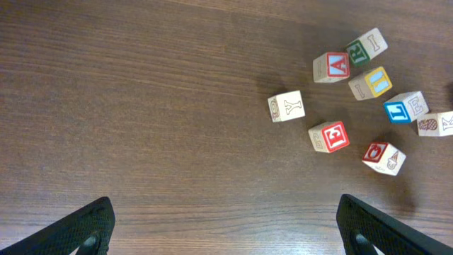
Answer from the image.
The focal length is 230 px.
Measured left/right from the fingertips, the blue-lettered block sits 9 inches right.
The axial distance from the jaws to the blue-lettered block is 8 inches.
